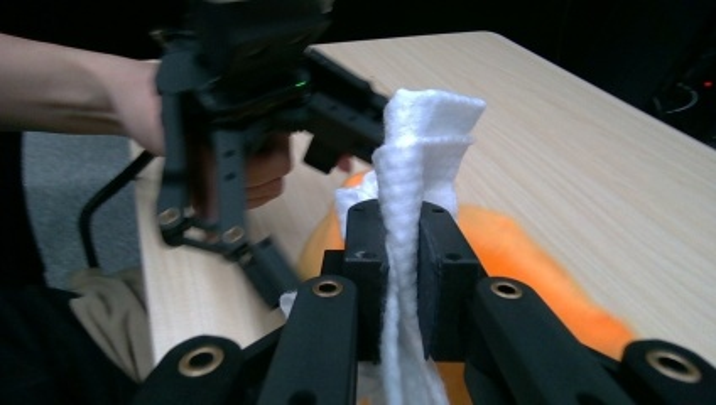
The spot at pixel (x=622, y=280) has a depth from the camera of 27.1 cm.
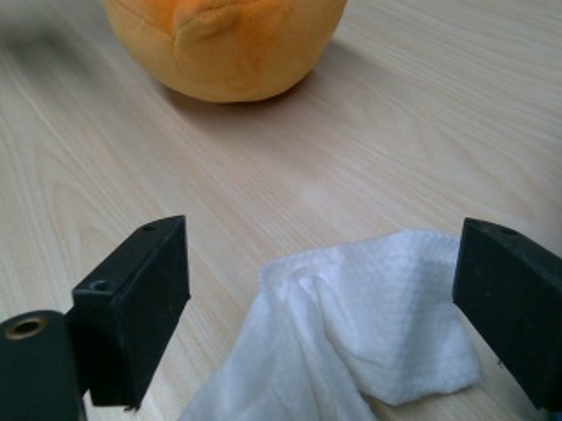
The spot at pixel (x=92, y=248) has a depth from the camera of 18.8 cm.
